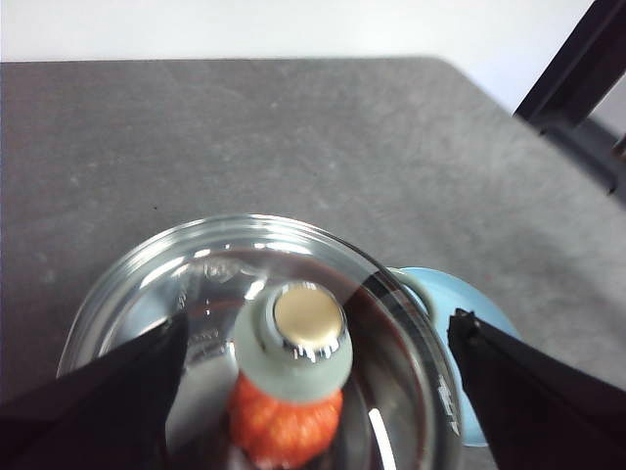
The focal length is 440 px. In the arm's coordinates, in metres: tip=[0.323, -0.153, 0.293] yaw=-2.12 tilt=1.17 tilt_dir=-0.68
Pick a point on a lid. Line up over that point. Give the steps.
Lid: pixel (259, 343)
Spot straight below the gripper: below the picture
Error right in the picture ≈ -0.003 m
Error up in the picture ≈ 0.062 m
Picture right, in the arm's axes = (cos(yaw), sin(yaw)) = (cos(-2.12), sin(-2.12)) = (-0.522, -0.853)
Picture up, in the arm's axes = (-sin(yaw), cos(yaw)) = (0.853, -0.522)
Move = error right · picture right + error up · picture up = -0.003 · (-0.522, -0.853) + 0.062 · (0.853, -0.522) = (0.054, -0.030) m
Target = tip + move = (0.323, -0.153) + (0.054, -0.030) = (0.377, -0.183) m
Distance to move = √(0.054² + (-0.030)²) = 0.062 m
Already lined up (within 0.02 m)? 0.062 ≥ 0.02, so no
